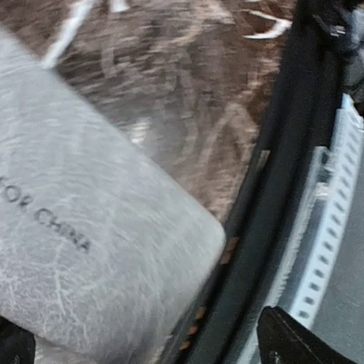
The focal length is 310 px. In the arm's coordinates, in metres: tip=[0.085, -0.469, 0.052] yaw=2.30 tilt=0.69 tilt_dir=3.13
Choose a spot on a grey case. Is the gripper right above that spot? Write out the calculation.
Grey case: pixel (23, 193)
Spot straight below the gripper: (108, 300)
Offset right in the picture ≈ -0.037 m
Offset up in the picture ≈ 0.047 m
Picture right, in the arm's axes = (cos(yaw), sin(yaw)) = (cos(2.30), sin(2.30)) = (-0.666, 0.746)
Picture up, in the arm's axes = (-sin(yaw), cos(yaw)) = (-0.746, -0.666)
Move = offset right × picture right + offset up × picture up = -0.037 × (-0.666, 0.746) + 0.047 × (-0.746, -0.666) = (-0.010, -0.059) m
Goal = tip + move = (0.085, -0.469) + (-0.010, -0.059) = (0.075, -0.528) m
Distance to move = √((-0.010)² + (-0.059)²) = 0.060 m
Lined up (within 0.02 m)? 0.060 ≥ 0.02, so no
